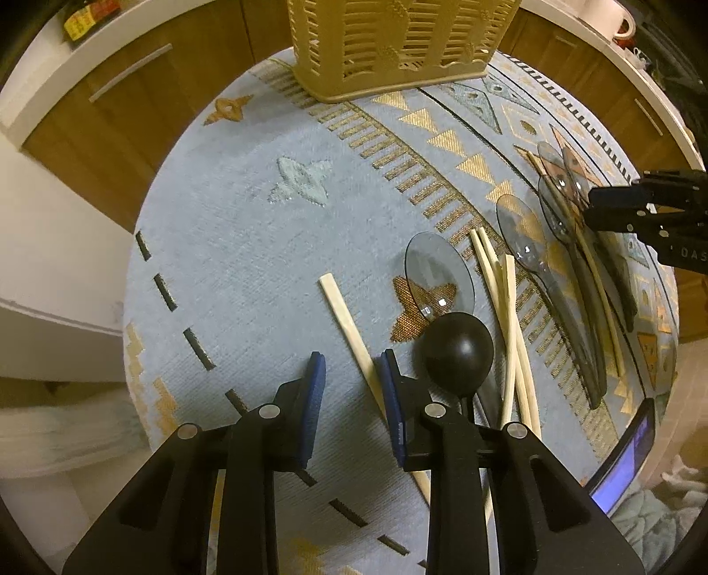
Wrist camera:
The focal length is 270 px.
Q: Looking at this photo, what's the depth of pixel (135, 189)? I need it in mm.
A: 380
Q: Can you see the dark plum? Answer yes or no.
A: No.
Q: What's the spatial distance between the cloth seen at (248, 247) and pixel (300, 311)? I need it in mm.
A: 47
